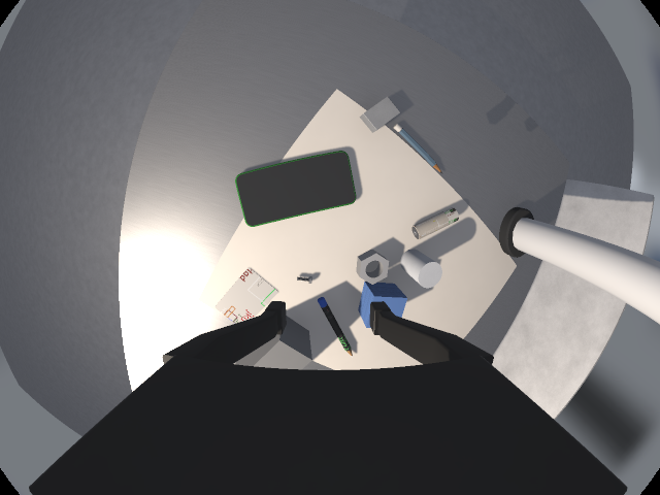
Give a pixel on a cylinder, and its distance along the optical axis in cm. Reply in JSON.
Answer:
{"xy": [421, 268], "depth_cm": 28.7}

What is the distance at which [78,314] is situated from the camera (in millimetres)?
1183

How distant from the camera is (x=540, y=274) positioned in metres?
0.48

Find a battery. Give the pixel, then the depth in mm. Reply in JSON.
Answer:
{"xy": [435, 223], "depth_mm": 314}

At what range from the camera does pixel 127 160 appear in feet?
3.30

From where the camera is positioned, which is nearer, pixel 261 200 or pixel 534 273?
pixel 261 200

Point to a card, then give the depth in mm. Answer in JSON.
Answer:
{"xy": [245, 297], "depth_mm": 327}

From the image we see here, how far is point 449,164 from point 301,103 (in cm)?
22.0

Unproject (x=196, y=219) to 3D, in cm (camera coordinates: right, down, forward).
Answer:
(-17.5, -3.7, 29.0)

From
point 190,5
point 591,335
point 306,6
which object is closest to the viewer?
point 306,6

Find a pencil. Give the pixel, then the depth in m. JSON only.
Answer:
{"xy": [334, 325], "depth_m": 0.348}

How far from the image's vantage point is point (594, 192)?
13.55 inches

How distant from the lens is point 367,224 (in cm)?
32.3

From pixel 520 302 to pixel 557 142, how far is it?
2.03 metres

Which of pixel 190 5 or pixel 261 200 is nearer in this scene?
pixel 261 200

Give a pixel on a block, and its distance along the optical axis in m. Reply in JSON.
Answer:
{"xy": [381, 294], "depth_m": 0.308}

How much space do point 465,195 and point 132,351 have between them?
63.8 centimetres

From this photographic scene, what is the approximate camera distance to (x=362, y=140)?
291mm

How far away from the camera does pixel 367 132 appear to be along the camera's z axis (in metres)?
0.29

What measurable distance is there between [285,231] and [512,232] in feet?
1.20

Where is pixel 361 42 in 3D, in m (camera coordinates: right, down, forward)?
(0.042, -0.277, 0.252)

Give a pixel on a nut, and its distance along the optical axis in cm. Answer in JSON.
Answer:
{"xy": [377, 271], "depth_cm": 33.3}

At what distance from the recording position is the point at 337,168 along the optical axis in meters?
0.29
